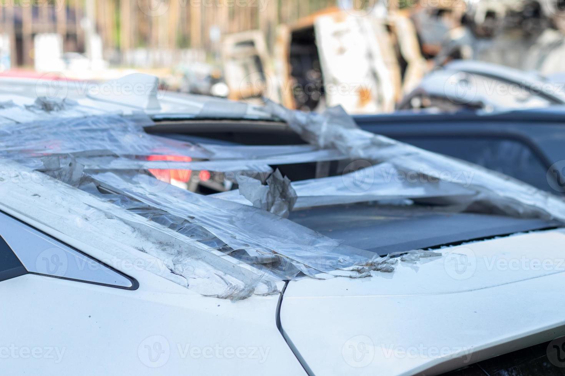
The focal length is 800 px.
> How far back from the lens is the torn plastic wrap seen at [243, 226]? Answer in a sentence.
The camera sees the torn plastic wrap seen at [243, 226] at a depth of 1.690 m.
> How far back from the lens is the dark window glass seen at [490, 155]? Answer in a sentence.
The camera sees the dark window glass seen at [490, 155] at a depth of 2.880 m.
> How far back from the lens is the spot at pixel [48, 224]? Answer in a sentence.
The camera sees the spot at pixel [48, 224] at a depth of 1.542 m.
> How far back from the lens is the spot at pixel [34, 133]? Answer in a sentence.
The camera sees the spot at pixel [34, 133] at a depth of 1.808 m.
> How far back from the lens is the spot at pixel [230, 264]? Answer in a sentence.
The camera sees the spot at pixel [230, 264] at a depth of 1.546 m.
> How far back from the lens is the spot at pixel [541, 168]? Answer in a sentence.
The camera sees the spot at pixel [541, 168] at a depth of 2.745 m.
